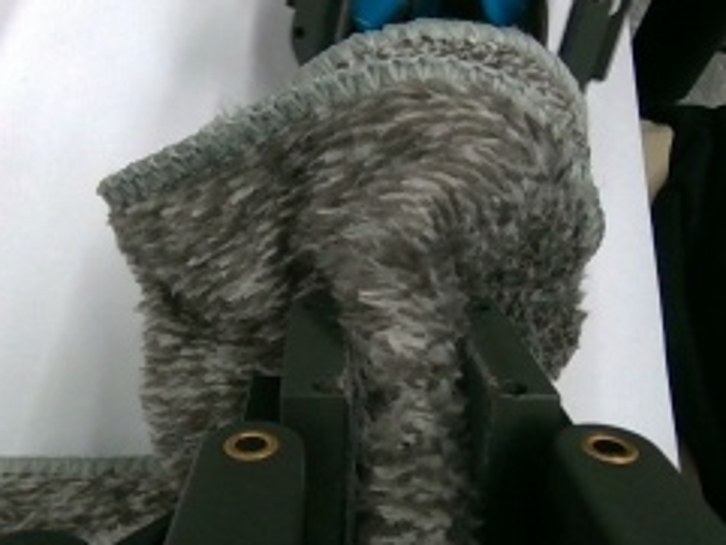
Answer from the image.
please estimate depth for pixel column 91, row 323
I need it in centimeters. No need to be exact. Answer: Looking through the camera, pixel column 91, row 323 is about 18 centimeters away.
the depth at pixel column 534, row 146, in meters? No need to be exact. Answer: Pixel column 534, row 146 has a depth from the camera of 0.09 meters.
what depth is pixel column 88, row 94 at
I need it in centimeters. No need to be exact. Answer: Pixel column 88, row 94 is at a depth of 22 centimeters.
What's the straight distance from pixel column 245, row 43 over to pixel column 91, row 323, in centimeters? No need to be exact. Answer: The vector from pixel column 245, row 43 to pixel column 91, row 323 has a length of 12 centimeters.
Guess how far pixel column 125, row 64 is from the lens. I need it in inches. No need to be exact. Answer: The camera is separated from pixel column 125, row 64 by 9 inches.
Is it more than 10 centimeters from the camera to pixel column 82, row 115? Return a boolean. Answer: True
